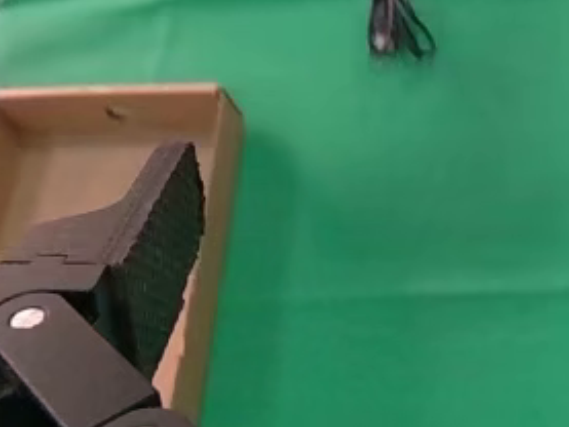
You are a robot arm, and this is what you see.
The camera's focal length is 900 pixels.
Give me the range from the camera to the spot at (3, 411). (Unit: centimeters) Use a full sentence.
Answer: Relative to the camera, the spot at (3, 411) sits at a depth of 11.1 centimetres.
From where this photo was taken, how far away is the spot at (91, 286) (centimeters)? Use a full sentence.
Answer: The spot at (91, 286) is at a depth of 12.0 centimetres.
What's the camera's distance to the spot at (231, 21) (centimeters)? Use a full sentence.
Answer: The depth at the spot at (231, 21) is 65.4 centimetres.
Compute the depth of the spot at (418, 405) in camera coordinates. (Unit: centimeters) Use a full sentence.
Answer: The depth of the spot at (418, 405) is 49.8 centimetres.
